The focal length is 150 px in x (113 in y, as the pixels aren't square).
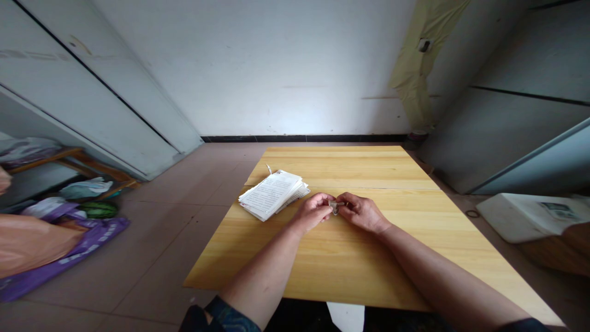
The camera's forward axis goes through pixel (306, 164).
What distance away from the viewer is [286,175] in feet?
1.560

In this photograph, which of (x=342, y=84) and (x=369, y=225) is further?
(x=342, y=84)

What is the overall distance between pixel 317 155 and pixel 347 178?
191 millimetres

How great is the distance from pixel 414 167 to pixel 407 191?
0.488 ft

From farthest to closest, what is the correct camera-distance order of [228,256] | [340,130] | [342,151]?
[340,130] → [342,151] → [228,256]

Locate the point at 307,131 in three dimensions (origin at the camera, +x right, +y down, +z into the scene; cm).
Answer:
(1.5, -47.6, 159.9)

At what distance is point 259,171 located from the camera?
1.777ft

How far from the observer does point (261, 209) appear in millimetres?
364

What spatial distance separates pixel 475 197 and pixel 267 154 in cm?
142.8

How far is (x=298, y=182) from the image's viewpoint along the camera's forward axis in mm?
441

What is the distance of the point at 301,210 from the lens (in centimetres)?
31.6

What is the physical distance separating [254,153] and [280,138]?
0.387 meters

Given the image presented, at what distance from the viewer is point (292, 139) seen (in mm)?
1723

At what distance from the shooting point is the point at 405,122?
143.0 cm

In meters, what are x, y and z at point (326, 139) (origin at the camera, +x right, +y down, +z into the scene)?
(0.234, -0.383, 1.692)

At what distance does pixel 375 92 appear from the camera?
1.267 metres

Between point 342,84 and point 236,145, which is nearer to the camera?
point 342,84

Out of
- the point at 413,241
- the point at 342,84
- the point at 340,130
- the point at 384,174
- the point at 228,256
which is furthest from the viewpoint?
the point at 340,130

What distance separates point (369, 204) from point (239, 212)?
0.328 m

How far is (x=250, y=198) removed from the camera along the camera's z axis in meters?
0.397

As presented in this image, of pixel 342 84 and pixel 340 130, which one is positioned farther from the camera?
pixel 340 130

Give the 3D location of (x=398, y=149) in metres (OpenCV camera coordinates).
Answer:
(0.381, -0.082, 0.603)

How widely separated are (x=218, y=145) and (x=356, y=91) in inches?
70.18
